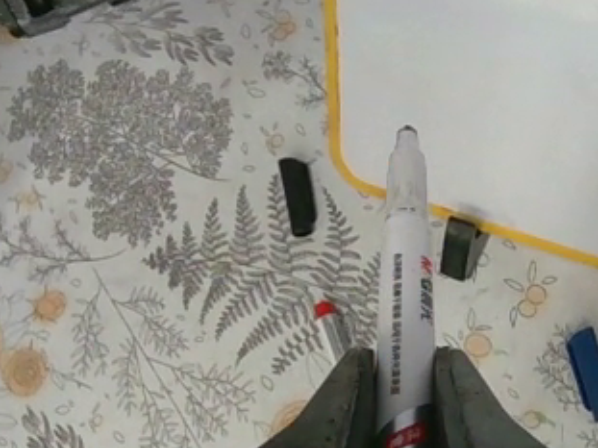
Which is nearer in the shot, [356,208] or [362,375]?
[362,375]

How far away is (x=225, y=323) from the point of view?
444 millimetres

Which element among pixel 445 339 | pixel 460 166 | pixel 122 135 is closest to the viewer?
pixel 460 166

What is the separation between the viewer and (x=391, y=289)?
0.486 feet

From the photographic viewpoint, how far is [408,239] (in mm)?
155

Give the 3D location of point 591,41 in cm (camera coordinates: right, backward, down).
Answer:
(10.9, -30.1, -6.8)

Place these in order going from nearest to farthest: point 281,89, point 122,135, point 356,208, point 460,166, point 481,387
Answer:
point 481,387 → point 460,166 → point 356,208 → point 281,89 → point 122,135

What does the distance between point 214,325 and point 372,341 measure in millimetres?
88

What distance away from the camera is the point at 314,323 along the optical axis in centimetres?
42.4

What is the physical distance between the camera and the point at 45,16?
30.9cm

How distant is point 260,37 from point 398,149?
316mm

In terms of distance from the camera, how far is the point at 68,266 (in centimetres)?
49.3

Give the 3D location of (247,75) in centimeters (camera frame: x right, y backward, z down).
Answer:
(-2.7, -47.5, -8.2)

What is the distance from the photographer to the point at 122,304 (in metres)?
0.473

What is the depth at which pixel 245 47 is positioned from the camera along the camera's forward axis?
48.0cm

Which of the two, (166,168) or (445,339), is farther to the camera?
(166,168)

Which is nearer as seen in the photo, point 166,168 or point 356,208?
point 356,208

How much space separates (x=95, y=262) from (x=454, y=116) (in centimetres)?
23.3

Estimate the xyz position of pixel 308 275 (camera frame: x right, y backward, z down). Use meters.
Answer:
(0.006, -0.432, 0.027)

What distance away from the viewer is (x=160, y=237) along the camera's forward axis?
1.552 feet

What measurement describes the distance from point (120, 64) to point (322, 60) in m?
0.128

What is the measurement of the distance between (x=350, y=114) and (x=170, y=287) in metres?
0.148

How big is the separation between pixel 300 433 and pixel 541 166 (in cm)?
26.8
